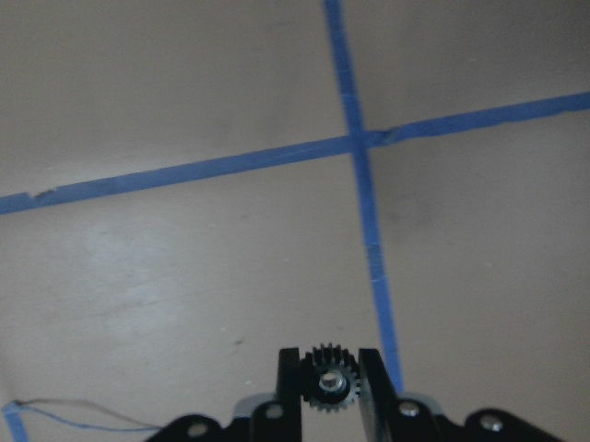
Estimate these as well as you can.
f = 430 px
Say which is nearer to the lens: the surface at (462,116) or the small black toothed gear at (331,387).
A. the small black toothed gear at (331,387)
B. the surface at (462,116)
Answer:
A.
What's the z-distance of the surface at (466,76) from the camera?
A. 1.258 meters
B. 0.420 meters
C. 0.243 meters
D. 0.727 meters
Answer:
C.
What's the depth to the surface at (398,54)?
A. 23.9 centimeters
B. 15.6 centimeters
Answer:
A.
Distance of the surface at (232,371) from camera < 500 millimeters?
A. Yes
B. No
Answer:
A.
